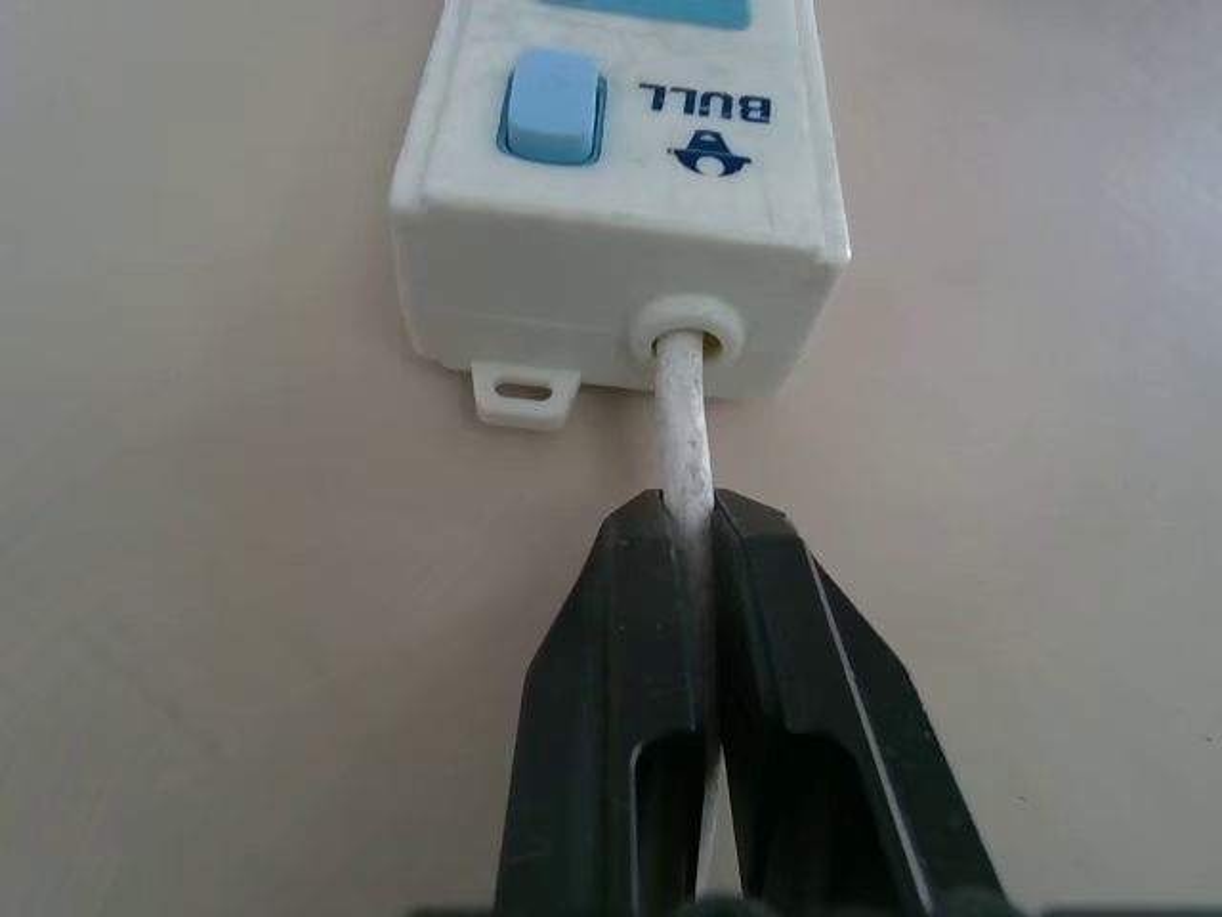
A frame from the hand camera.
To grasp the blue switch at (554, 106), what opening width is needed in cm? Number only.
1.2

